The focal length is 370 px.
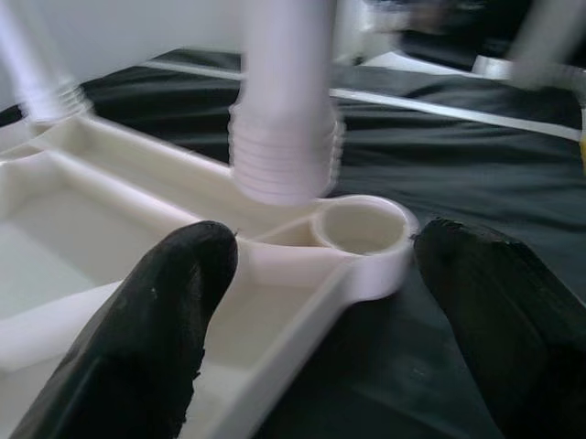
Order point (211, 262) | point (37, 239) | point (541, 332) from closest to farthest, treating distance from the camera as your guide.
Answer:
1. point (541, 332)
2. point (211, 262)
3. point (37, 239)

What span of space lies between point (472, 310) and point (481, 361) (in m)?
0.010

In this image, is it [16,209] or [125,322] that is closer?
[125,322]

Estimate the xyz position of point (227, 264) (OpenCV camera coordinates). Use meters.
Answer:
(-0.017, 0.011, 0.094)

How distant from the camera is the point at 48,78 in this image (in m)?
0.310

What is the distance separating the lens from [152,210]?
0.860ft

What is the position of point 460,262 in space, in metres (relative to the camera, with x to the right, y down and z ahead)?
(0.035, 0.009, 0.079)

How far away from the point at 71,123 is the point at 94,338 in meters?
0.332

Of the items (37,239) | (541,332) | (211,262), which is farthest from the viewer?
(37,239)

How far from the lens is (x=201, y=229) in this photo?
3.50 inches

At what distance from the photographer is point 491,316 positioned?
0.233ft

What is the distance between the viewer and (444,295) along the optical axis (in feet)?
0.295

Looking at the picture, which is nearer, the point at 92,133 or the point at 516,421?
the point at 516,421

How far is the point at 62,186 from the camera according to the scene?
30.8cm

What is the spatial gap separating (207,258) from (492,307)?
58 mm

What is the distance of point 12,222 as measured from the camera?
0.277m

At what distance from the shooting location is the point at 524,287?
65 millimetres

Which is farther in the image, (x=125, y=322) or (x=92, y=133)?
(x=92, y=133)

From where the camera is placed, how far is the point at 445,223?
0.305ft

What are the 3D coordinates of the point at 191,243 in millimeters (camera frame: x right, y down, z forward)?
(-23, 5, 81)

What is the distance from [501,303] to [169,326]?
59mm

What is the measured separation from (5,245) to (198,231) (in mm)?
250

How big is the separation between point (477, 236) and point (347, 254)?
0.393ft
